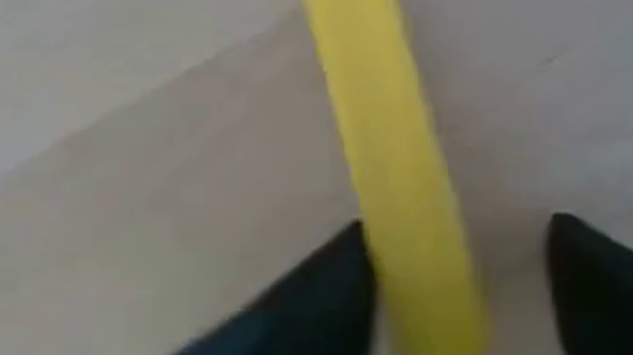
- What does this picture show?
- A blurry close-up shows a long yellow strip or bar over a plain greyish surface, with your dark gripper fingers at the bottom edge.
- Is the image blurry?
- Yes, it is blurry.
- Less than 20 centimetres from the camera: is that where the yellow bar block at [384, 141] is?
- yep
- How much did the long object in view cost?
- I can't tell its price from a photo.
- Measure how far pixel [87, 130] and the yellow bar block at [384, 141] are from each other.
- 5.5 centimetres or so.
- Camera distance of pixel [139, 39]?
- Its depth is about 11.0 centimetres.
